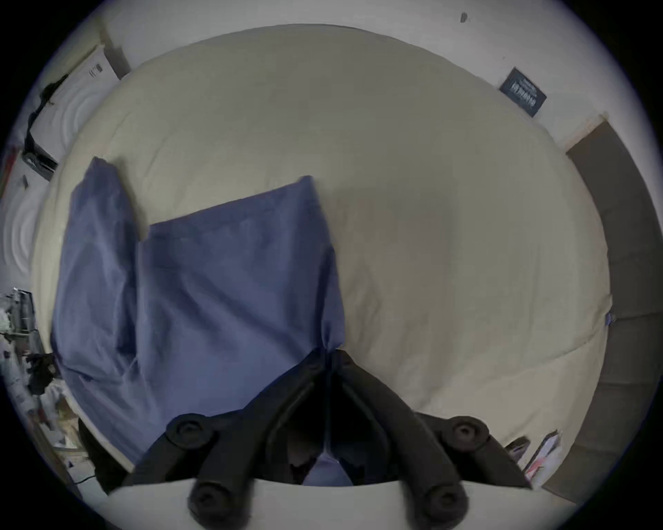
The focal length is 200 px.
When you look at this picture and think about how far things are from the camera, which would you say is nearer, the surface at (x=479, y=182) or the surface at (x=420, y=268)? surface at (x=420, y=268)
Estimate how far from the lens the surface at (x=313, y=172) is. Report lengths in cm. 15.3
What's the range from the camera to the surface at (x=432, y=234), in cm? 14.9
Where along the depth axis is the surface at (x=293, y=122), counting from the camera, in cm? 16.3
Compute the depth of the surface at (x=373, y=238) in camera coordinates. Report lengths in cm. 14.5
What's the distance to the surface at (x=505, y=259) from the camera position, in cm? 14.9
